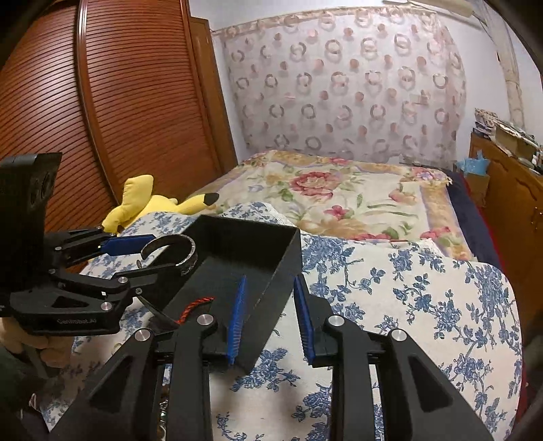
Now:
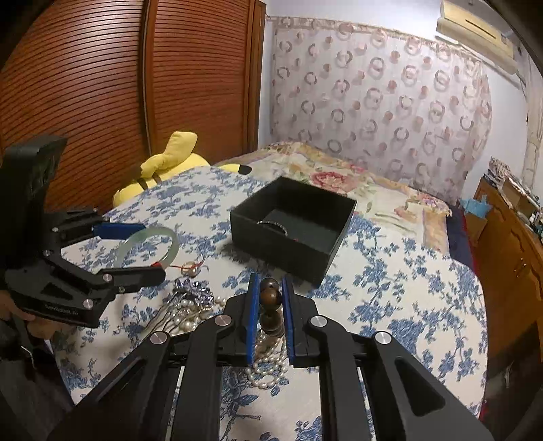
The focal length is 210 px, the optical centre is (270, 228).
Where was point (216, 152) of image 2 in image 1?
[187, 184]
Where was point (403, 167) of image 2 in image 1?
[389, 145]
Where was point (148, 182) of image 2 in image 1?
hidden
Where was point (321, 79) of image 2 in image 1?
[282, 79]
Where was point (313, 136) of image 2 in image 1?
[290, 139]
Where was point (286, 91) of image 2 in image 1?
[250, 101]
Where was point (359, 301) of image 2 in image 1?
[313, 384]
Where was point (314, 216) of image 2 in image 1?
[253, 258]
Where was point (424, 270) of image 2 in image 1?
[427, 297]
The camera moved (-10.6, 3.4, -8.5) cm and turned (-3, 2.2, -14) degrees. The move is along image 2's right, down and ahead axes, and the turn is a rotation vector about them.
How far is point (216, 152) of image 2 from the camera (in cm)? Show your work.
In image 1: (187, 184)
Lens distortion: too large to triangulate
Depth by eye ≈ 119.3 cm
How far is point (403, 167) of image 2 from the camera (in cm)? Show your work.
In image 1: (389, 145)
Lens distortion: too large to triangulate
Depth by eye ≈ 168.4 cm
